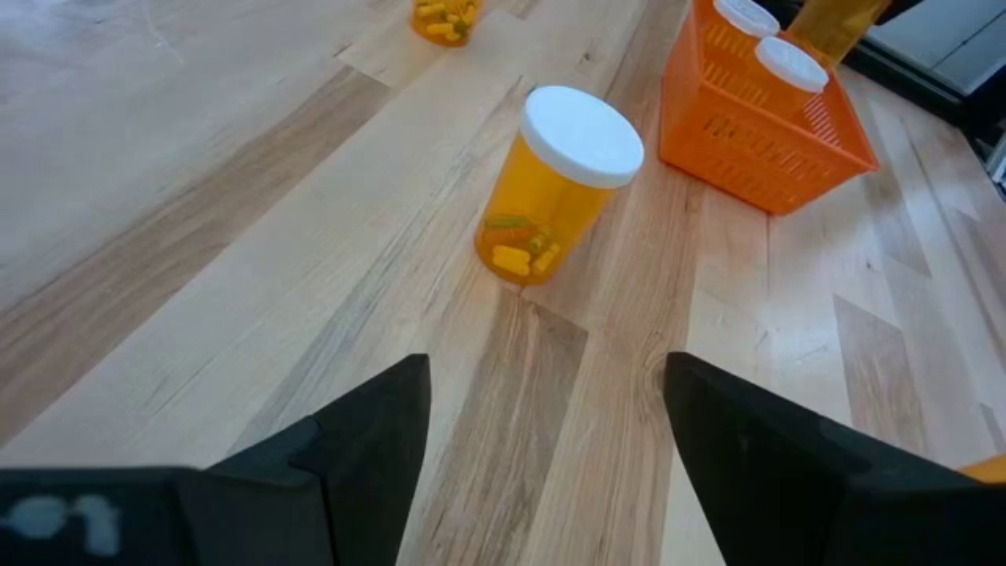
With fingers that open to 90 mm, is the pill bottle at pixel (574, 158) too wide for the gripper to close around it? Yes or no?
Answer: no
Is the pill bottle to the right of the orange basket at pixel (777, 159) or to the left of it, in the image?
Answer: left
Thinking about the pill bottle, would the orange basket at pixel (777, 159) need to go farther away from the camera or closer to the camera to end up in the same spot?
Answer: closer
